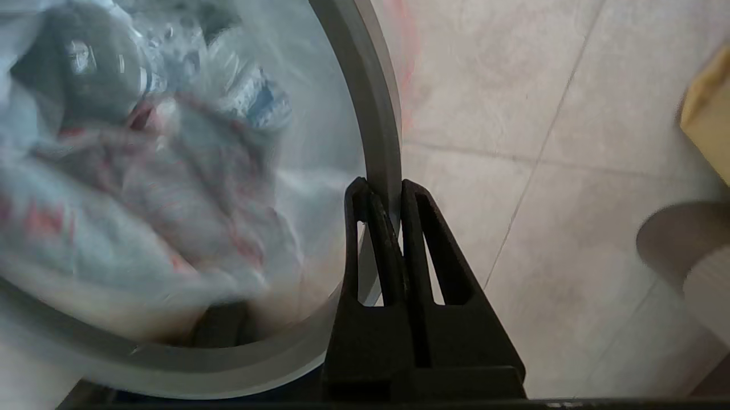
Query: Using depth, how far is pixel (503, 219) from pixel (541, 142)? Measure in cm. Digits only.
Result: 12.7
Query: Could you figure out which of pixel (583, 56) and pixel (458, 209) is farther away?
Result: pixel (458, 209)
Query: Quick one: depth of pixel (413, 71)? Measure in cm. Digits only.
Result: 43.5
